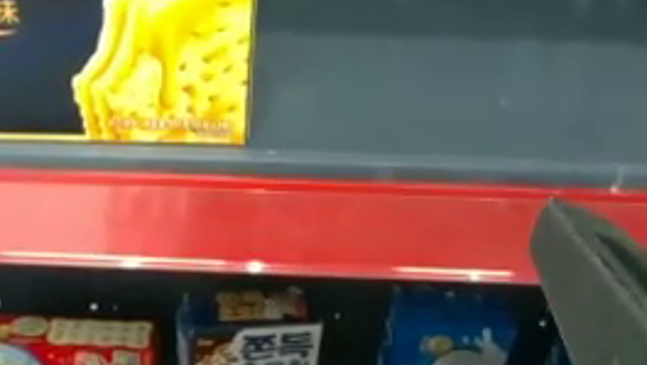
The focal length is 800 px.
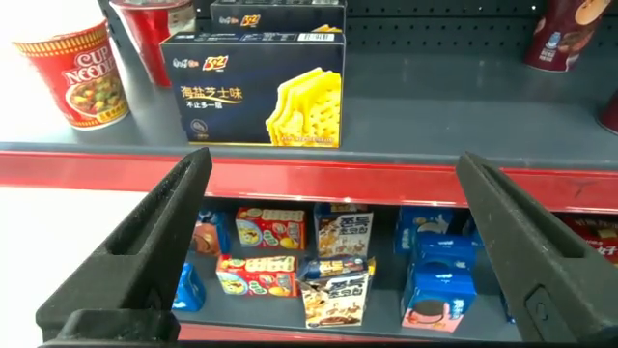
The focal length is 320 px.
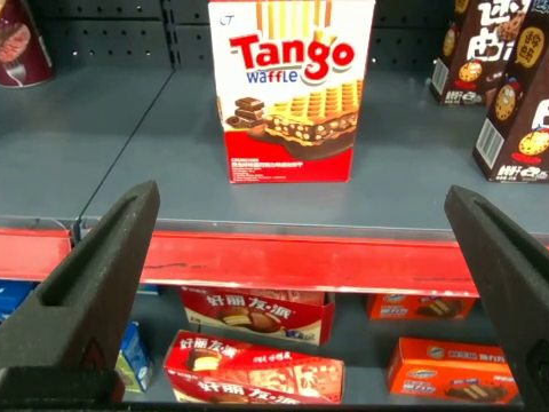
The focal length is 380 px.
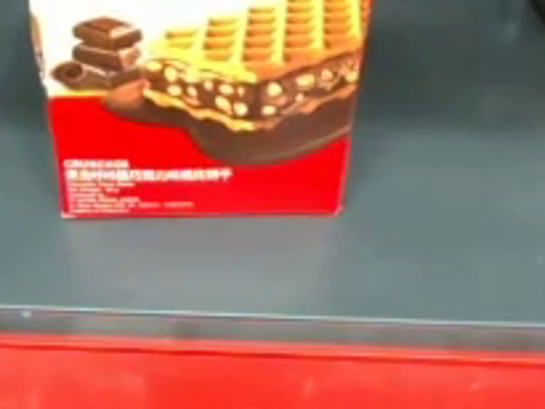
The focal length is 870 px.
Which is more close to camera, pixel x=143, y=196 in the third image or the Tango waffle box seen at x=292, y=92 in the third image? Pixel x=143, y=196 in the third image
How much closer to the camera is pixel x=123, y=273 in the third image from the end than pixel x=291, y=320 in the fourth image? 17.9 cm
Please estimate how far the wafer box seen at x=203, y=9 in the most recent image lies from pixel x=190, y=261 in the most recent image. 7.6 cm
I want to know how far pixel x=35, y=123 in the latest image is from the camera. 32.6 cm
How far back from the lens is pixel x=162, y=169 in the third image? 30.2 cm
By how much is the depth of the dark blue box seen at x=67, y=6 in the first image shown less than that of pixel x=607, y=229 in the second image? 29.0 cm
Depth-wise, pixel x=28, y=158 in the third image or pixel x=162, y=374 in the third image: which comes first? Pixel x=28, y=158 in the third image
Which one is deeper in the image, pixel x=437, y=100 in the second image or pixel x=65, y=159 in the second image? Pixel x=437, y=100 in the second image
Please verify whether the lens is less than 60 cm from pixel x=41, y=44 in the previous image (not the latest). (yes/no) Yes
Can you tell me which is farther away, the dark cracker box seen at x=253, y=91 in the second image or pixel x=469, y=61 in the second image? Pixel x=469, y=61 in the second image
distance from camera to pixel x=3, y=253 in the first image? 33.3 cm
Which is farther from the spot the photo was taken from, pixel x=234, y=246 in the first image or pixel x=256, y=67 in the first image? Pixel x=256, y=67 in the first image
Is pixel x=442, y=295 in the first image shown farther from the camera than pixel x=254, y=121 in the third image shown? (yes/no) Yes
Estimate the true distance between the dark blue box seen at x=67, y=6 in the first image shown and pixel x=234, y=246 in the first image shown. 12.1 cm
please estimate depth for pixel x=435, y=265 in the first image 35.7 cm
